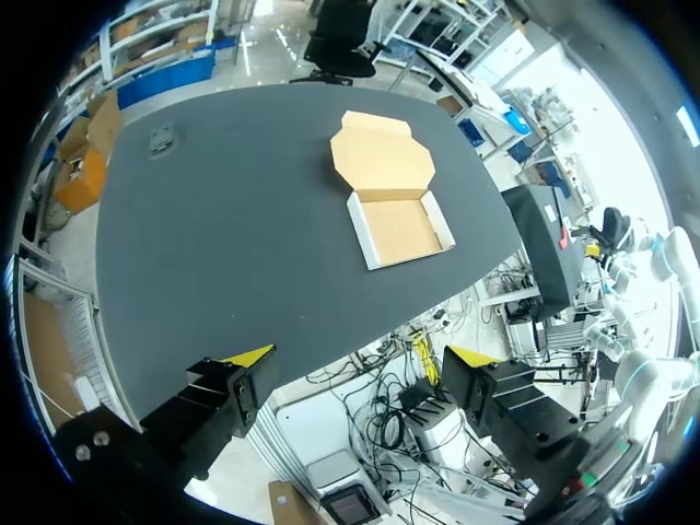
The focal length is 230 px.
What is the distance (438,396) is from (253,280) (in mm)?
1186

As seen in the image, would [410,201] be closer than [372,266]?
No

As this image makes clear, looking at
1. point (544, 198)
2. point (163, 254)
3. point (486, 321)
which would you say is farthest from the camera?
point (486, 321)

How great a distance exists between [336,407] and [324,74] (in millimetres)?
2349

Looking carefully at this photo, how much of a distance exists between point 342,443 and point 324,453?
0.106 metres

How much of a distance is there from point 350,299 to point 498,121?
1.835 meters

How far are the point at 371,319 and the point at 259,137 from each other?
44.1cm

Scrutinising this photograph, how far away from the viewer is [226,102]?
38.8cm

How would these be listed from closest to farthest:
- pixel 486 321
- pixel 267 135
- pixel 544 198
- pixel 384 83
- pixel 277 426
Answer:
1. pixel 267 135
2. pixel 277 426
3. pixel 544 198
4. pixel 486 321
5. pixel 384 83

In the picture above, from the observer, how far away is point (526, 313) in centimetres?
147.2

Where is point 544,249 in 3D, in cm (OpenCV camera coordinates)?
(100.4, -11.4, 96.0)

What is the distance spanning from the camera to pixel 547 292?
98.9cm

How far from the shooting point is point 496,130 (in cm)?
264.5

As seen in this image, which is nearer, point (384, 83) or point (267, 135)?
point (267, 135)

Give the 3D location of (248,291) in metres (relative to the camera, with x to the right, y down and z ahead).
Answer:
(-0.172, 0.032, 0.325)

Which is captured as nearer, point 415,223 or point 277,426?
point 415,223

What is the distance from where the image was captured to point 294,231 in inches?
14.98

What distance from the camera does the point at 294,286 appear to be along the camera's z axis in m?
0.357

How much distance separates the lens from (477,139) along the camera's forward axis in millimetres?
1843

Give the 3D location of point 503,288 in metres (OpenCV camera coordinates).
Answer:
(1.277, 0.155, 1.766)

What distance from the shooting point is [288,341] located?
330 millimetres

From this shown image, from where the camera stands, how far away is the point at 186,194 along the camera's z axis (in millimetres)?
312

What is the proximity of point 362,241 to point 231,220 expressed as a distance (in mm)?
236
